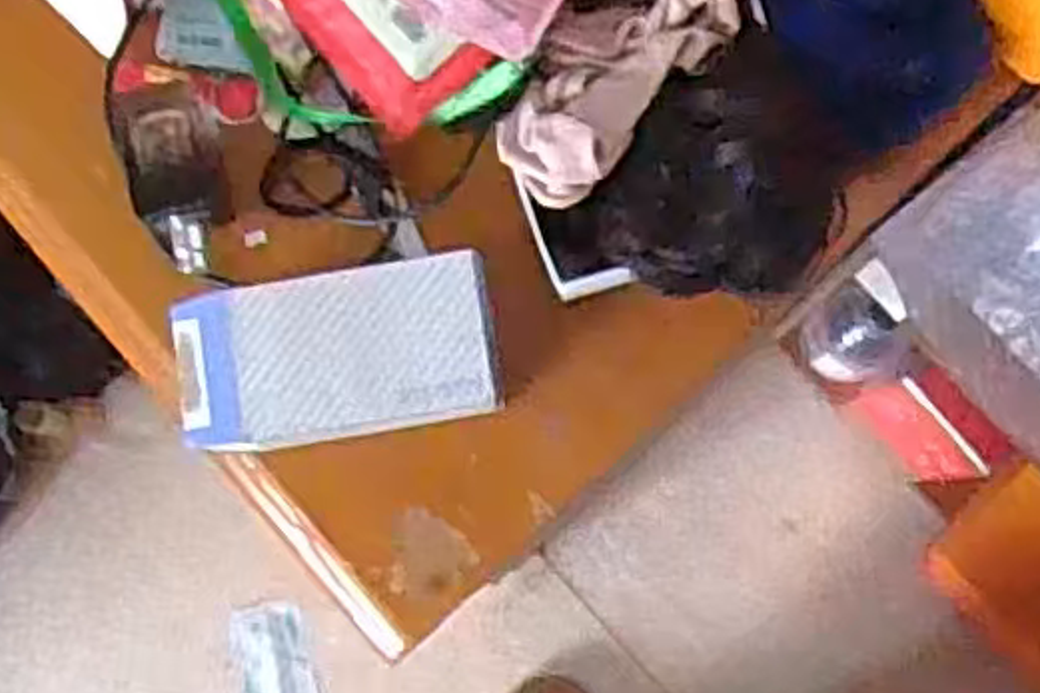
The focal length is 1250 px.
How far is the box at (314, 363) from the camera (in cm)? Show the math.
Edges: (178, 382), (492, 329)
True size ≈ 12.6 cm
Apparent size = √((492 - 178)² + (382 - 329)²) = 318 px
Distance = focal length × true size / apparent size = 1250 × 12.6 / 318 = 49.5 cm
